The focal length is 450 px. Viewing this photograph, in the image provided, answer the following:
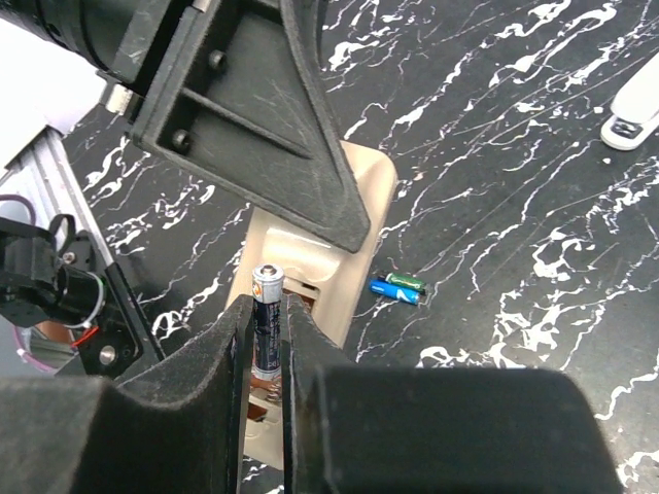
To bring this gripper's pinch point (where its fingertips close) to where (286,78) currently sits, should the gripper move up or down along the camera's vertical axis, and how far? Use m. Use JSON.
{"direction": "up", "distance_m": 0.077}

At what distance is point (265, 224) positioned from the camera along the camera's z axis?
0.170 metres

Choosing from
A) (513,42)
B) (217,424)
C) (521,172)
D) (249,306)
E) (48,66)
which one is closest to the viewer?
(217,424)

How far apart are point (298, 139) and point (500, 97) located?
33.4 cm

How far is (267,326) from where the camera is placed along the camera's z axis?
0.145m

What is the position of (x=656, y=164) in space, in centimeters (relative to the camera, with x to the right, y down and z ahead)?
(25.0, -6.4, 36.5)

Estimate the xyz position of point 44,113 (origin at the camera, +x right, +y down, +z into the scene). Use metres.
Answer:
(-0.415, -0.195, 0.614)

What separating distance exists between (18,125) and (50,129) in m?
0.049

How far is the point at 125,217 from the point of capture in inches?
20.81

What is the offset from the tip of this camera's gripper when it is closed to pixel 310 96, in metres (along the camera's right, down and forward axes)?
(0.015, -0.070, 0.003)

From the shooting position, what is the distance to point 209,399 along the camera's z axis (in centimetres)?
6.8

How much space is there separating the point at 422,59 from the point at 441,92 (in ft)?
0.158

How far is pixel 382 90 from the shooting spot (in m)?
0.471

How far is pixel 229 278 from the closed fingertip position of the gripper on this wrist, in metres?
0.313

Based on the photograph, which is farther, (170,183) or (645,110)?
(170,183)

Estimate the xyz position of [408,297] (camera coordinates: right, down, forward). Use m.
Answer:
(0.064, 0.042, 0.377)

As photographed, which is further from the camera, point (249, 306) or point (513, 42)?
point (513, 42)

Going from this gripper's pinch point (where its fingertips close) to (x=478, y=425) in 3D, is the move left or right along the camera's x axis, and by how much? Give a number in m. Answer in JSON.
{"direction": "right", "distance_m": 0.032}

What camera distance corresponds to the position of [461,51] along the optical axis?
0.457 m

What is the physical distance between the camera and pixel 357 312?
39.5 centimetres

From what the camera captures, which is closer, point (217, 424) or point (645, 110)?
point (217, 424)

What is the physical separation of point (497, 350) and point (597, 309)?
0.248 ft

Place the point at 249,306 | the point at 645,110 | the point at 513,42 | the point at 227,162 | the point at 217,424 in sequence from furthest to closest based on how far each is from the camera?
the point at 513,42 > the point at 645,110 > the point at 227,162 > the point at 249,306 > the point at 217,424

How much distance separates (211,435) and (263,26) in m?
0.135

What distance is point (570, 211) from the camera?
37.1 centimetres

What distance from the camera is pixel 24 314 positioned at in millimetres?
391

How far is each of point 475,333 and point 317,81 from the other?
0.268 meters
